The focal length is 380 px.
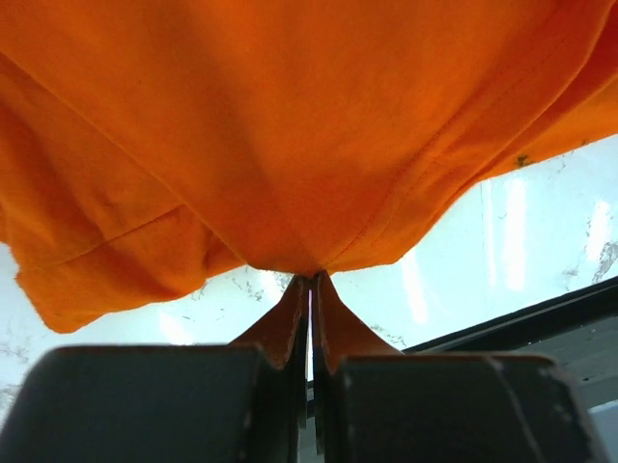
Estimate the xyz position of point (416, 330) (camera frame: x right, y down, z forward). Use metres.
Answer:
(0.059, 0.056, 0.218)

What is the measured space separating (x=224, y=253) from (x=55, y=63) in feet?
0.259

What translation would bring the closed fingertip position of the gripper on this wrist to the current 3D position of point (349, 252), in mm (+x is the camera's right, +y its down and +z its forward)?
(16, -11, 5)

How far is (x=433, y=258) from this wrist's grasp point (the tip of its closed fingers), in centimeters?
7.1

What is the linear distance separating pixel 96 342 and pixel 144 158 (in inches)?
4.26

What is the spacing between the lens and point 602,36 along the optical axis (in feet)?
0.405

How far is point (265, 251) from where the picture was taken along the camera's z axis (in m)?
0.146

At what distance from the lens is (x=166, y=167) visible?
124 mm

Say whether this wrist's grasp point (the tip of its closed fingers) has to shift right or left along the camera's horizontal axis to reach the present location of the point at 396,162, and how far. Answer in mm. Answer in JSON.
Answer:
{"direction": "right", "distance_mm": 32}

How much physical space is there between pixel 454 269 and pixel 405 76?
0.108 metres

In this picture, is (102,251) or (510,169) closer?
(102,251)

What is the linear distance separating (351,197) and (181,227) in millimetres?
64

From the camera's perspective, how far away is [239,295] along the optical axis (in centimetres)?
17.9

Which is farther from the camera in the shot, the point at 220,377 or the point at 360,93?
the point at 360,93

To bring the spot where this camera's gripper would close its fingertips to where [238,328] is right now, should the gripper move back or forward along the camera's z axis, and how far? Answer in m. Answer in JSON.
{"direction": "forward", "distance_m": 0.042}

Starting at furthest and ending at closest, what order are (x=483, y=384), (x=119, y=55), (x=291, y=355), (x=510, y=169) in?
(x=510, y=169)
(x=119, y=55)
(x=291, y=355)
(x=483, y=384)

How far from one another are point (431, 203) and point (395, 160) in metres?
0.024

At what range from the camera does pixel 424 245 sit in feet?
0.593

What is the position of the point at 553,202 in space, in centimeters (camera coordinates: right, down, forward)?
(11.5, -1.5, 18.0)

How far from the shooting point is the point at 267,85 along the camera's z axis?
0.386 feet

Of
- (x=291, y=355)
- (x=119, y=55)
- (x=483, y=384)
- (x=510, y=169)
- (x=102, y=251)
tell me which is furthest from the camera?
(x=510, y=169)

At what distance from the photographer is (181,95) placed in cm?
11.5

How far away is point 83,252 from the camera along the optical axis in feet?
0.406

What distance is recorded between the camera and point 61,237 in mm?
118

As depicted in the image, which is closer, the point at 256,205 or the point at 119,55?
the point at 119,55

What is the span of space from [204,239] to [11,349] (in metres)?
0.117

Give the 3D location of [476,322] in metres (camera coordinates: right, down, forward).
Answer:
(0.096, 0.053, 0.223)
